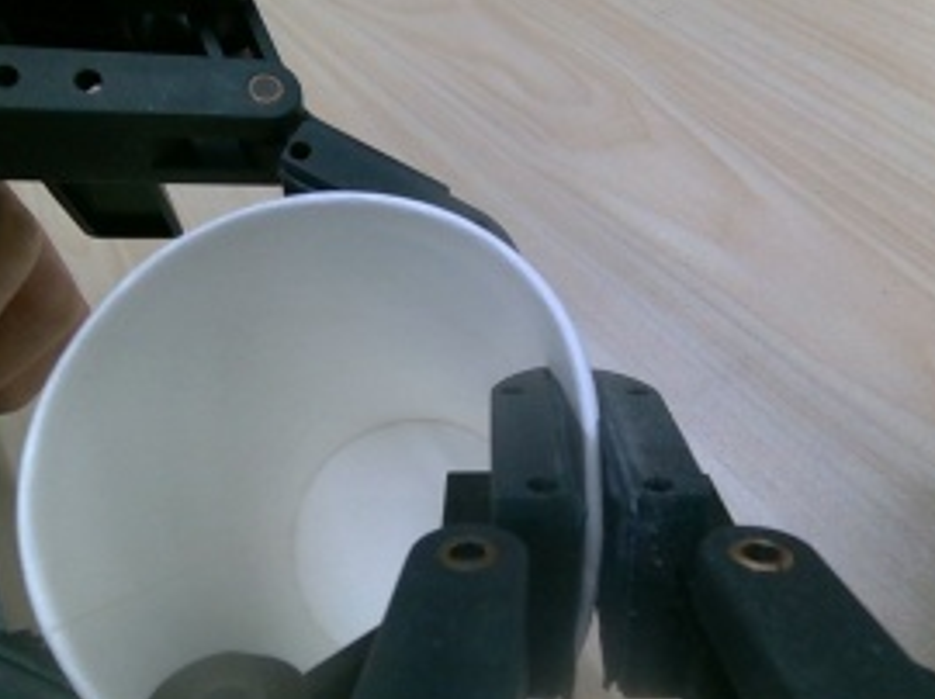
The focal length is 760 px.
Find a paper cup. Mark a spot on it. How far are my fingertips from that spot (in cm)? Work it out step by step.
Where the fingertips would meet: at (560, 430), depth ≈ 11.2 cm
Paper cup: at (264, 410), depth ≈ 11.2 cm
Forward = object depth − fingertip depth = 11.2 − 11.2 = 0.0 cm
Right of the fingertips ≈ -4.4 cm
Down from the fingertips ≈ -0.3 cm
Straight-line distance = √(forward² + right² + down²) = √(0.0² + (-4.4)² + (-0.3)²) = 4.4 cm
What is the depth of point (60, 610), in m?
0.077
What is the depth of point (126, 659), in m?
0.079
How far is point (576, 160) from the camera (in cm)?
25.8
